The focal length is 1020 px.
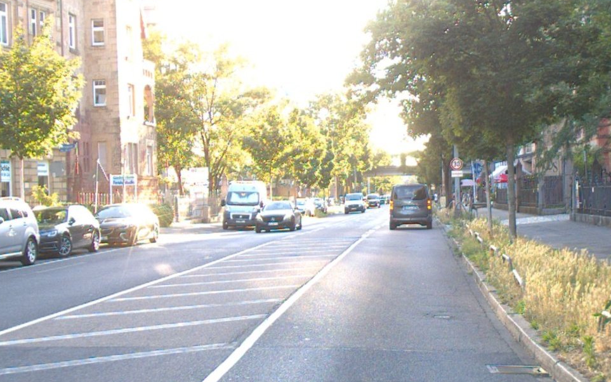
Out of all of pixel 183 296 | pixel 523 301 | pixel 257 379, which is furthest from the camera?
pixel 183 296

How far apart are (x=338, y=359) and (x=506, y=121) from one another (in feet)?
40.1

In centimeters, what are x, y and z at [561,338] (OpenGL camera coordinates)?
(248, -137, -978)

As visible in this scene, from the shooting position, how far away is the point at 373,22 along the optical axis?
53018mm

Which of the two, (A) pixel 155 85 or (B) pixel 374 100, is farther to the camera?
(A) pixel 155 85

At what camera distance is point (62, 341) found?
1128 centimetres

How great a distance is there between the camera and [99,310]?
1437 cm

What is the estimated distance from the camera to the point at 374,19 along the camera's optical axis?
5301 centimetres

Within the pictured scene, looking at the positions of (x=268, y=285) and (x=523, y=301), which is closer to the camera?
(x=523, y=301)

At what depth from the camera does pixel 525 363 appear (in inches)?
388

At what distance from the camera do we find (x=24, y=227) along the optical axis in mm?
26816

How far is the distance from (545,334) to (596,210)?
26070 mm

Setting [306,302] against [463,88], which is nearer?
[306,302]

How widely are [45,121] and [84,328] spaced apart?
23.3 metres

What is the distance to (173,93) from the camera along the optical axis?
3143 inches

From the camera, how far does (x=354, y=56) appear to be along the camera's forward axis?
57.0m

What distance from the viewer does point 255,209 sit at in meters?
56.4

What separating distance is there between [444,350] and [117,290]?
26.3 feet

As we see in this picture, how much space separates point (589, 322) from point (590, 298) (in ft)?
5.24

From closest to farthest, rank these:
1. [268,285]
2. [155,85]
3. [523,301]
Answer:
[523,301] → [268,285] → [155,85]

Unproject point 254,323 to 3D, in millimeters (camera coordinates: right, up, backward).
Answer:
(-609, -1533, -12501)

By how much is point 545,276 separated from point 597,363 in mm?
5644

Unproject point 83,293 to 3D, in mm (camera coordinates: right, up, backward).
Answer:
(-3653, -1615, -17285)
